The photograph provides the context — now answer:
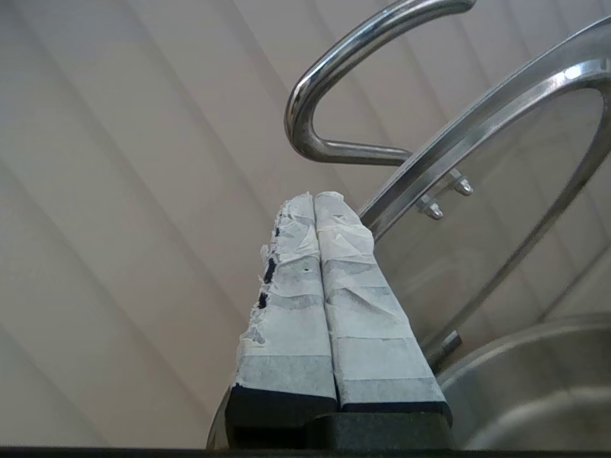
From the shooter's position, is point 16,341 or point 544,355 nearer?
point 16,341

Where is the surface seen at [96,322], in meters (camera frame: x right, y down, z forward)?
(-0.163, 0.073, 0.311)

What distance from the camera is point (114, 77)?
0.30m

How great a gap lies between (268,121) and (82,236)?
6.99 inches

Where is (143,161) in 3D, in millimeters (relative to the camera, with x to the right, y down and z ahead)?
(-127, -53, 318)

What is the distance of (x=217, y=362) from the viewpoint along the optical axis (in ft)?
1.16

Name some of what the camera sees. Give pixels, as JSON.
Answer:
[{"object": "steel handle", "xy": [319, 82]}]

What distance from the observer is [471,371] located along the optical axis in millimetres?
370

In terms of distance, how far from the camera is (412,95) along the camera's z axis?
414 mm

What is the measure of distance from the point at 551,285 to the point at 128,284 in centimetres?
47.6

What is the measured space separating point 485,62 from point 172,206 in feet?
1.16

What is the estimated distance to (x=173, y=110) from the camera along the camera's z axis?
12.74 inches

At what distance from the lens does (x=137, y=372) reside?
0.33 meters

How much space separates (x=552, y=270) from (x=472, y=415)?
9.22 inches

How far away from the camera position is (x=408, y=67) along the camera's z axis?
408 millimetres

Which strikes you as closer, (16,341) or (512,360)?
(16,341)

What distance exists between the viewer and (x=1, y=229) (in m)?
0.28
